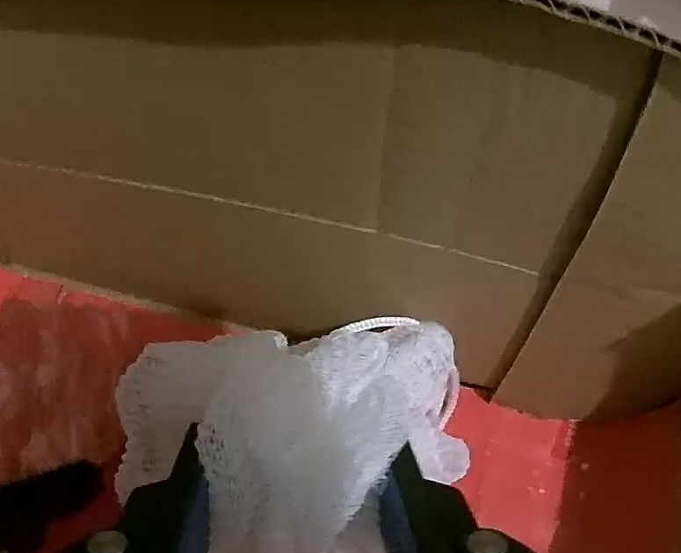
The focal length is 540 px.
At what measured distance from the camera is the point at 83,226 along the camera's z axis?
17.1 cm

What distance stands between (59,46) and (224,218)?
0.216 feet

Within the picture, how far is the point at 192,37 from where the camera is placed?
0.103 m

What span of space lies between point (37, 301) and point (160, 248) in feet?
0.258

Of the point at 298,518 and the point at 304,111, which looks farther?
the point at 304,111

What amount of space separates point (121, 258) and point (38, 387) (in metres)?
0.062

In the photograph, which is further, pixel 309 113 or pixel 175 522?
pixel 309 113

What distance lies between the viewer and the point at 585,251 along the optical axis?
0.396 ft

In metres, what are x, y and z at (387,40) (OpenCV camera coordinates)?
(0.009, -0.044, 0.095)

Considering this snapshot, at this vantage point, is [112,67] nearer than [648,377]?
Yes

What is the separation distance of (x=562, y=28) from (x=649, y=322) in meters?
0.088

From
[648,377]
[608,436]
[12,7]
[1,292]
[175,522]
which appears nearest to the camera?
[175,522]

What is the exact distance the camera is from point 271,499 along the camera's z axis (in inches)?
3.69

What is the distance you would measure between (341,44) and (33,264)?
17.6 centimetres

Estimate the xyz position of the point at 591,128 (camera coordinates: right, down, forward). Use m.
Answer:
(0.050, -0.029, 0.096)

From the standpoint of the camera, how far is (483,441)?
178 mm

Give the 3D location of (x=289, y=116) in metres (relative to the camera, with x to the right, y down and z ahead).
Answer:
(-0.011, -0.035, 0.115)

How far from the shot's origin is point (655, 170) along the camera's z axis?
9.7 cm

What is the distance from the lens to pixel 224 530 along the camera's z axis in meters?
0.097

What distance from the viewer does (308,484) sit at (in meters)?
0.094

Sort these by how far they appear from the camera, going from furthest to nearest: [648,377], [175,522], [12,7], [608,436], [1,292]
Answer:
1. [1,292]
2. [608,436]
3. [648,377]
4. [12,7]
5. [175,522]

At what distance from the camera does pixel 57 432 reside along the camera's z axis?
17.3cm

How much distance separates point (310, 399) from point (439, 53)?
0.232 feet
